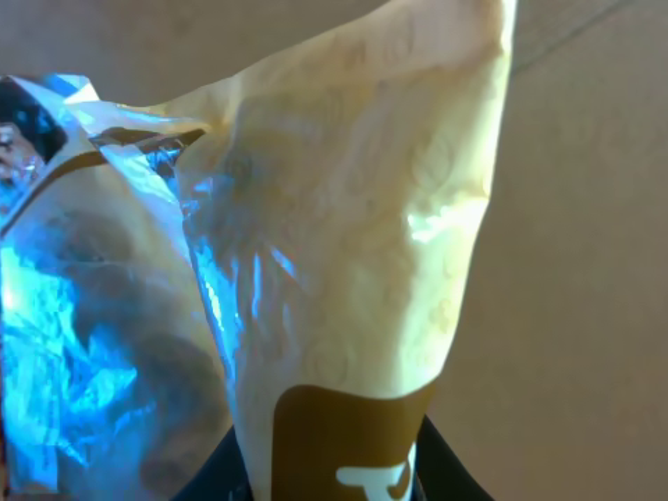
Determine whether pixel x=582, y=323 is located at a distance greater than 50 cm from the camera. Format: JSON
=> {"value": false}
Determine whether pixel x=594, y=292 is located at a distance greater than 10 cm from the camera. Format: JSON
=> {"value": true}
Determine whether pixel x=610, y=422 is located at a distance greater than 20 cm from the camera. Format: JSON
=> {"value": true}
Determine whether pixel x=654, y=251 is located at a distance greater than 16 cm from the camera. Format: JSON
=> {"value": true}
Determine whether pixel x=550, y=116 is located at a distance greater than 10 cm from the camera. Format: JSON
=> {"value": true}
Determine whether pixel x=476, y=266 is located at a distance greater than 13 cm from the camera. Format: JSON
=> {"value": true}
